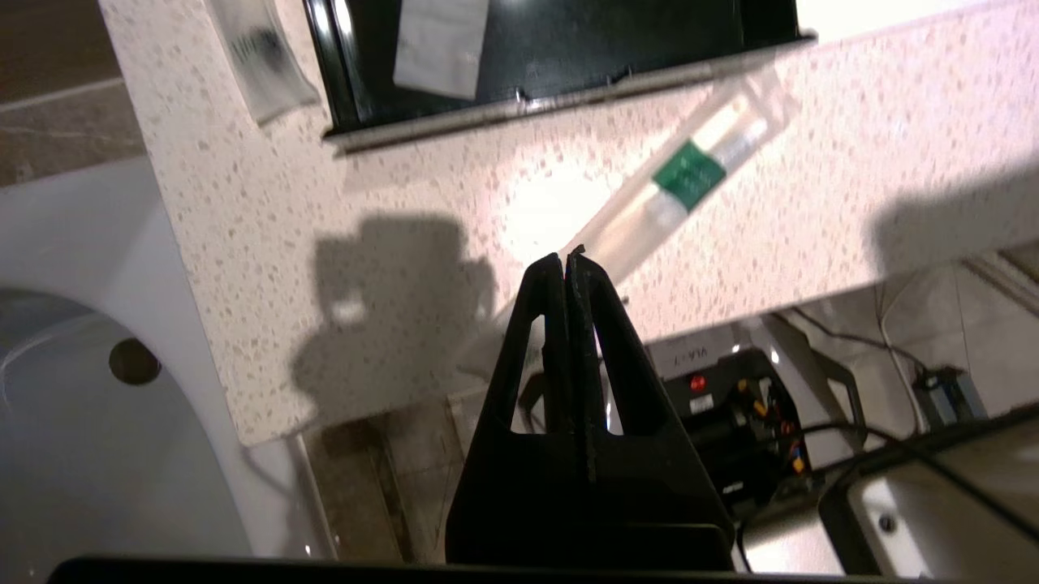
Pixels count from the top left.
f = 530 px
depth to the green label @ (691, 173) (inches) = 10.3
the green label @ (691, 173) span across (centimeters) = 2.5
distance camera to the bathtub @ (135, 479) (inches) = 36.0
